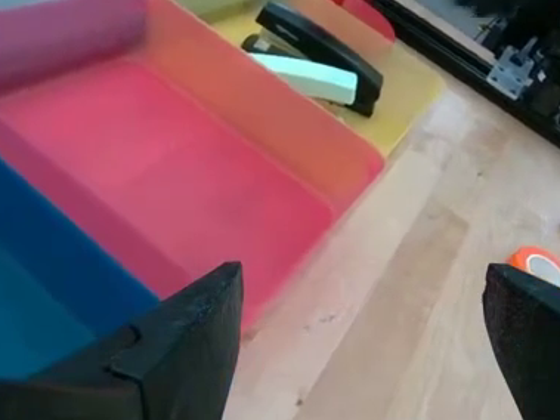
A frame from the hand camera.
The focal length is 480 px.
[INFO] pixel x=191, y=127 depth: 41 cm
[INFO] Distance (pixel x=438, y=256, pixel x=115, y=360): 38 cm
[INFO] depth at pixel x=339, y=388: 30 cm
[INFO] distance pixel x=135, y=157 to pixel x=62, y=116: 6 cm
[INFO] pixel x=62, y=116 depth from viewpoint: 37 cm
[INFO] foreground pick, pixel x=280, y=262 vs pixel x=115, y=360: pixel x=115, y=360
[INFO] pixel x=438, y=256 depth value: 41 cm
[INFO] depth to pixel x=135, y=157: 37 cm
